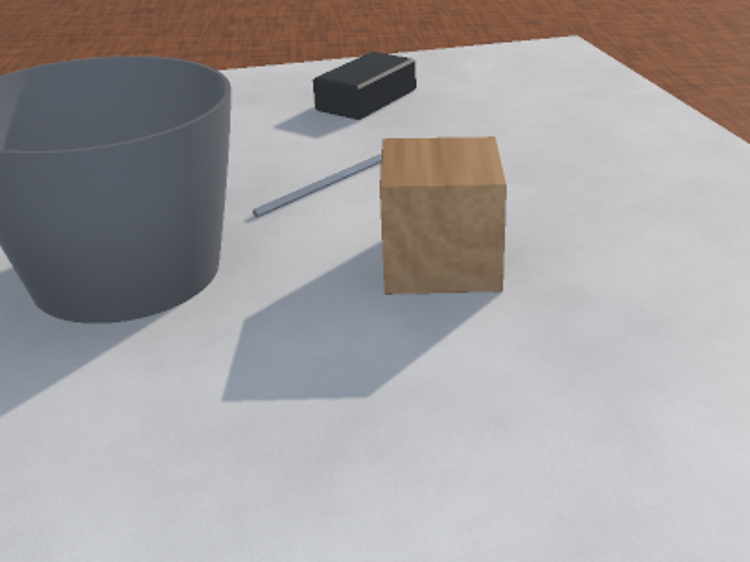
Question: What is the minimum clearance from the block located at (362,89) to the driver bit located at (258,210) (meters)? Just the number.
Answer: 0.039

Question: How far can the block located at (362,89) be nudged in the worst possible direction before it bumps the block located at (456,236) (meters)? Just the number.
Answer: 0.110

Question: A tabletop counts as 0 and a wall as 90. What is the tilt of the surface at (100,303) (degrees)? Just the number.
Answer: 78

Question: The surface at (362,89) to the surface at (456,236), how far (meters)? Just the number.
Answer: 0.152

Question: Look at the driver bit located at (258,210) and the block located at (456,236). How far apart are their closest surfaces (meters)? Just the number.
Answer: 0.045

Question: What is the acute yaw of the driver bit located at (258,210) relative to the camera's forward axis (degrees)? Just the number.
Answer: 46

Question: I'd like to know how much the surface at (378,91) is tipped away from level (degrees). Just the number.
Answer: 89

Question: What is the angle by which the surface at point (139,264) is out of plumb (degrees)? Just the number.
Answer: 12

